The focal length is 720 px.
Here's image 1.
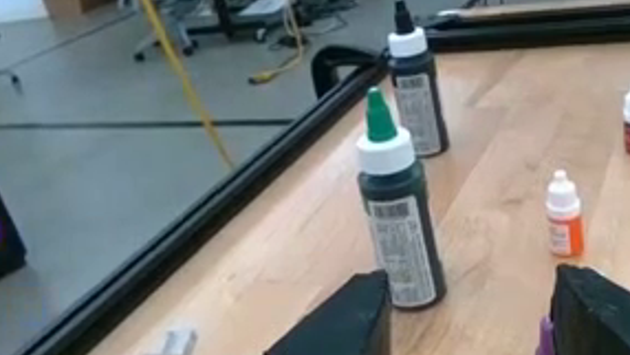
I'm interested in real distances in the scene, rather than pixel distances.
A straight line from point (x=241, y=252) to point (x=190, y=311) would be 63mm long.
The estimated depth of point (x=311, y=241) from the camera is 476mm.
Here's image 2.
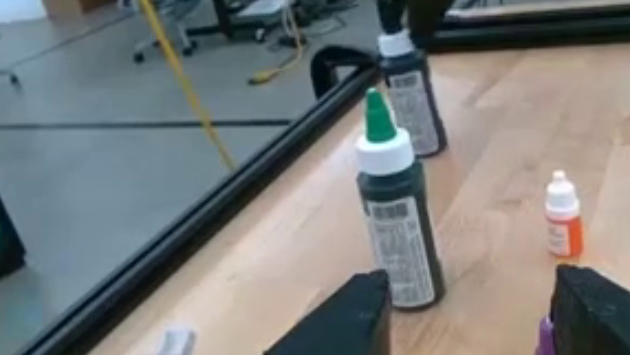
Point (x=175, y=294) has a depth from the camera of 459mm.
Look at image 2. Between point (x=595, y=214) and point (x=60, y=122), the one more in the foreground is point (x=595, y=214).
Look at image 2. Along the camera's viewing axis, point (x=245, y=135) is 3005mm out.
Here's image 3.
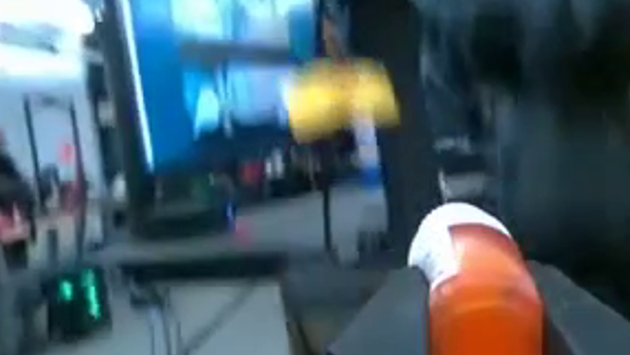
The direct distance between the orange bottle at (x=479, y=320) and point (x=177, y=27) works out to 1161mm.
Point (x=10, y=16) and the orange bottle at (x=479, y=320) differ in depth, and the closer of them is the orange bottle at (x=479, y=320).
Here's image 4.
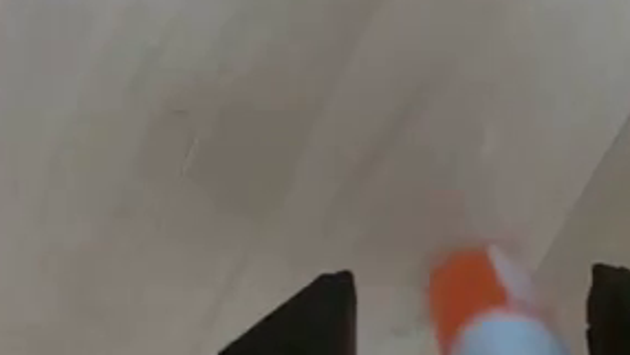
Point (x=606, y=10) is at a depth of 114mm.
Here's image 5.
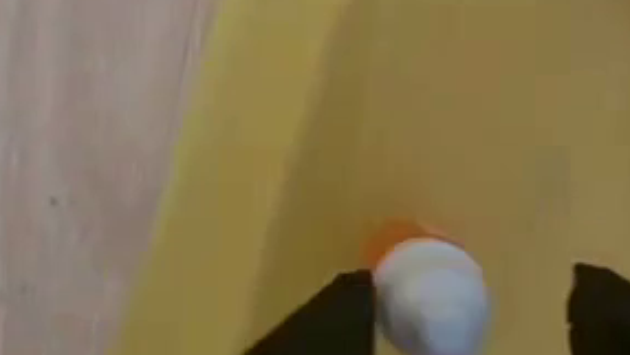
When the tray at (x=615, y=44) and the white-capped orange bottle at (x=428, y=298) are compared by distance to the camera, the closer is the white-capped orange bottle.
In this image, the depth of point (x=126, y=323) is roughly 141mm.
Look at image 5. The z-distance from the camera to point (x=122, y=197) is 140mm.
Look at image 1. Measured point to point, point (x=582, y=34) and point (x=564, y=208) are 379mm apart.
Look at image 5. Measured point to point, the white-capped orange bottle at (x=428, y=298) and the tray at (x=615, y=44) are 70mm apart.
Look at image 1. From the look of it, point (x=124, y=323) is 441mm from the camera.
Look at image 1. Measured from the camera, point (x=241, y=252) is 486mm away.
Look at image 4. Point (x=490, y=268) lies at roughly 119mm from the camera.
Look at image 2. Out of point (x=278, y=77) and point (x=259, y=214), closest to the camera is point (x=259, y=214).
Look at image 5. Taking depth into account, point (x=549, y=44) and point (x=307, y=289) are 67mm apart.
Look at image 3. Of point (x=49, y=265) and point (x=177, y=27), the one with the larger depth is point (x=49, y=265).
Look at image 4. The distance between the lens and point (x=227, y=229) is 127mm.
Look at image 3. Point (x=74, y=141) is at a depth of 4941mm.
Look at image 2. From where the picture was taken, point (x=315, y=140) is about 632mm away.
